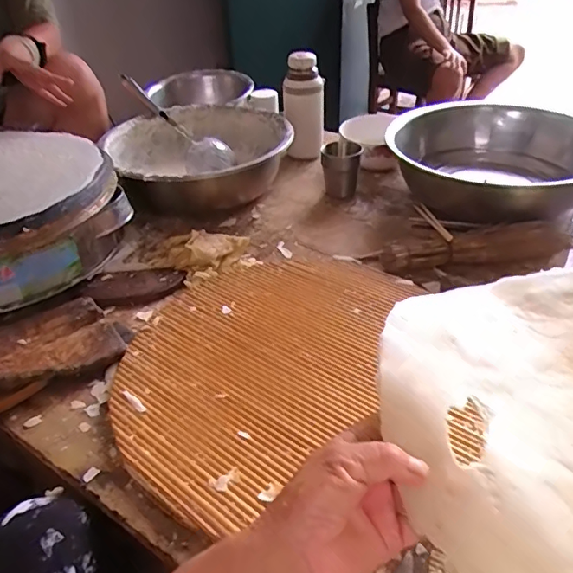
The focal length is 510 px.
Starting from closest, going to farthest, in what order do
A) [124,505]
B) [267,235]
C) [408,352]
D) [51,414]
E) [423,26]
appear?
[408,352] < [124,505] < [51,414] < [267,235] < [423,26]

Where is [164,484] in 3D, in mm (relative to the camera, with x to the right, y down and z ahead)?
(-116, 187, 483)

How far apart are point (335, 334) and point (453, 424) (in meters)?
0.31

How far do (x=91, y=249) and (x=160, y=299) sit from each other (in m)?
0.13

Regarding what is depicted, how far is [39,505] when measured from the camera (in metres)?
0.48

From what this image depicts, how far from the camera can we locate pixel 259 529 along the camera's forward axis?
301 mm

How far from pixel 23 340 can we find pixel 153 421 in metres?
0.24

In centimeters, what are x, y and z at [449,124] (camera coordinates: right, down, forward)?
(31.2, -31.0, 97.7)

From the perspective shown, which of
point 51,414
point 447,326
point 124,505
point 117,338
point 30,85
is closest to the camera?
point 447,326

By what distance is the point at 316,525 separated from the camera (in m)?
0.29

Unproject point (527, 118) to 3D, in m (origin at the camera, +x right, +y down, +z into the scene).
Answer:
(0.450, -0.314, 0.955)

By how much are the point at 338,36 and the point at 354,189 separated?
1.72 m

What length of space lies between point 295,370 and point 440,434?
0.28m

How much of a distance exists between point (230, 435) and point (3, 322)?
0.40 metres

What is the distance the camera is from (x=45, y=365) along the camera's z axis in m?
0.59

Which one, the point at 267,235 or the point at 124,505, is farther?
the point at 267,235

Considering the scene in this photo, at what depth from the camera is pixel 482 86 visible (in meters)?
2.50

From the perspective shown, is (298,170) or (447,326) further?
(298,170)

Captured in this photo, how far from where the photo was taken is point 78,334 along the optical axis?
2.188ft

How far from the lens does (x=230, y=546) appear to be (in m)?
0.30

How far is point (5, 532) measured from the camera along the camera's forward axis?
45.8 centimetres

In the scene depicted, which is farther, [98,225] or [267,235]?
[267,235]

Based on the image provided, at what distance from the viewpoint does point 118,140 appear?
103.0 centimetres
